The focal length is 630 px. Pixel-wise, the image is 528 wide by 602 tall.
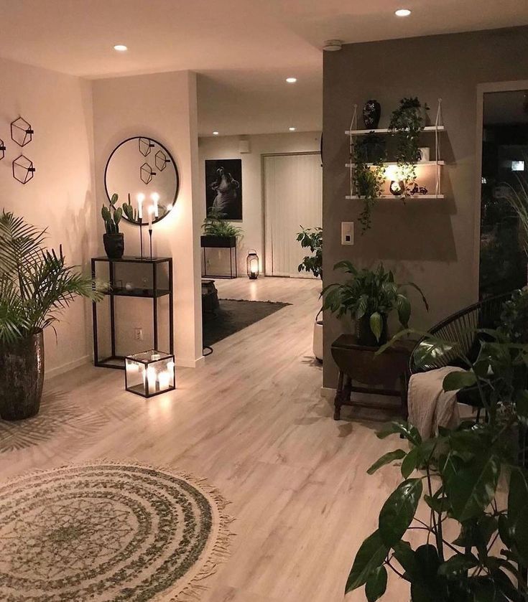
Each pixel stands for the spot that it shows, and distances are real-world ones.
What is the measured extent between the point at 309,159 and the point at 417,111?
6083mm

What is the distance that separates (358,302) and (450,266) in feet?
2.17

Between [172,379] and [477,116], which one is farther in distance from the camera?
[172,379]

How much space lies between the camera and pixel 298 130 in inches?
376

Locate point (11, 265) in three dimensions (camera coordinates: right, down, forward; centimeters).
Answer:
(-171, -24, 424)

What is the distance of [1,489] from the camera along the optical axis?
2.98 metres

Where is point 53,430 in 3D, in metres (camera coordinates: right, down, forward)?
(-1.26, 0.78, 3.75)

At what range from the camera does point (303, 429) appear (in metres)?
3.76

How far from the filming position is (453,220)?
3.88 m

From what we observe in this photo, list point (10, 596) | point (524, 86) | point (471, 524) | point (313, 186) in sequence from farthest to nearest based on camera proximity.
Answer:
point (313, 186), point (524, 86), point (10, 596), point (471, 524)

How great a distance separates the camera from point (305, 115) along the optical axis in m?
7.57

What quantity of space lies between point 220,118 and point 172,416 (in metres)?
4.66

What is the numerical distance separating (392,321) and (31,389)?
234 cm

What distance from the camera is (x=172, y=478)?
10.2ft

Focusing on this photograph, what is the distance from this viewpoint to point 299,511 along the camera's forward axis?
2.80m

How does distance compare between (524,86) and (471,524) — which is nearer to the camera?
(471,524)

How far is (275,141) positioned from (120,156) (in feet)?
17.0

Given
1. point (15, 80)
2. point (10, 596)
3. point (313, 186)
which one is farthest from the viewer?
point (313, 186)

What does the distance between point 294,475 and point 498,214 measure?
201cm

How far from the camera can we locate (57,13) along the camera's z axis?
10.6ft

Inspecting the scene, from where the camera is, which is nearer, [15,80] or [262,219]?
[15,80]

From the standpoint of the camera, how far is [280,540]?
2.56m

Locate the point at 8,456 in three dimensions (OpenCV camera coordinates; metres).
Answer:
(-1.38, 0.84, 3.38)
